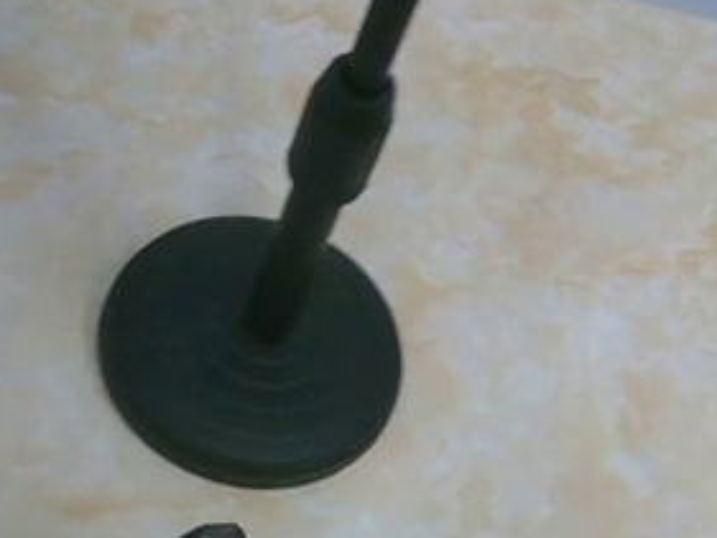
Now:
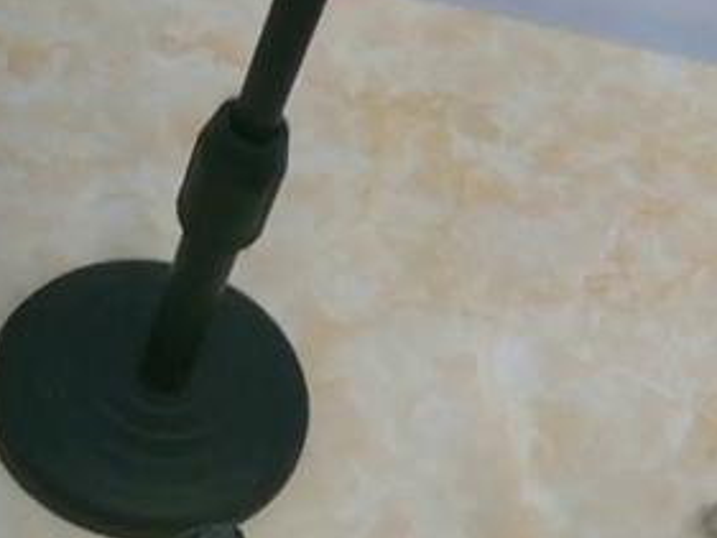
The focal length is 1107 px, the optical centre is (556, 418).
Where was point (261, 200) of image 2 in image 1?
[366, 154]
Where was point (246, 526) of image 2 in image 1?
[338, 477]
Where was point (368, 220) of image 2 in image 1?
[467, 188]
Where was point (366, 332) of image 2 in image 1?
[460, 297]
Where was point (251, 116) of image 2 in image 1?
[360, 70]
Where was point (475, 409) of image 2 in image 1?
[564, 376]
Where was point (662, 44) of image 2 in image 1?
out of view
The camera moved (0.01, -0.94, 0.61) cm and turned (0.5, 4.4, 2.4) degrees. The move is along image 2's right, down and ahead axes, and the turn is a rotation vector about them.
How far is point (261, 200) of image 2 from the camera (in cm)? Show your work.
Match in image 1: (366, 154)
Lens distortion: small
Without the rotation = (366, 154) rotated by (-0.5, -4.4, -2.4) degrees = (267, 170)
Shift in y = 170 - 200 = -30 px
Pixels from centre = 170 - 418 = -248 px
Depth = (focal length × move down - pixels from centre × move ahead) / shift = (1107 × (-0.94) - (-248) × 0.61) / (-30) = (-1040.58 - (-151.28)) / (-30) = -889.3 / (-30) = 29.6 cm
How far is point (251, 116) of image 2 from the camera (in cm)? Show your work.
Match in image 1: (360, 70)
Lens distortion: small
Without the rotation = (360, 70) rotated by (-0.5, -4.4, -2.4) degrees = (257, 85)
Shift in y = 85 - 116 = -31 px
Pixels from centre = 85 - 418 = -333 px
Depth = (focal length × move down - pixels from centre × move ahead) / shift = (1107 × (-0.94) - (-333) × 0.61) / (-31) = (-1040.58 - (-203.13)) / (-31) = -837.45 / (-31) = 27.0 cm
